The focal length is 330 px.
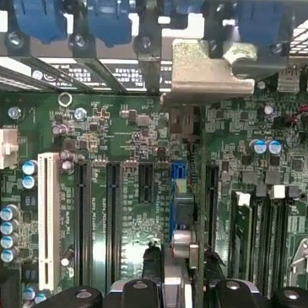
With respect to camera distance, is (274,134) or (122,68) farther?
(274,134)

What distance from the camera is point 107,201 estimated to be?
215mm

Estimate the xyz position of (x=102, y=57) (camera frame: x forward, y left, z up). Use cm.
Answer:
(10.7, 1.6, 3.1)

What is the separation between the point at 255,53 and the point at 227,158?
0.121 meters

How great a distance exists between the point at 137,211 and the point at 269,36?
15.1cm

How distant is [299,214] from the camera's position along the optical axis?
0.217 m

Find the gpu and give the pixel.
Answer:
(180, 238)

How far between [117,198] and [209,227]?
0.063 m

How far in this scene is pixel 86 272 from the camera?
0.219m

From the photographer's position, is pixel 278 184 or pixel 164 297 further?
pixel 278 184

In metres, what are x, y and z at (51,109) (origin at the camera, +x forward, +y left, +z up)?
(0.213, 0.065, 0.028)

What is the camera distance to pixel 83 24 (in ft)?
0.329

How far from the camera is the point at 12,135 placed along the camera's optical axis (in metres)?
0.207

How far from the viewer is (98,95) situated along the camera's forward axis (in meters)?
0.213

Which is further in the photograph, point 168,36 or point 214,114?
point 214,114

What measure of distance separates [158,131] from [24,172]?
0.087 m

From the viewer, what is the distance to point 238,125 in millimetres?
213

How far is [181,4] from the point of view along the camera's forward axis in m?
0.095
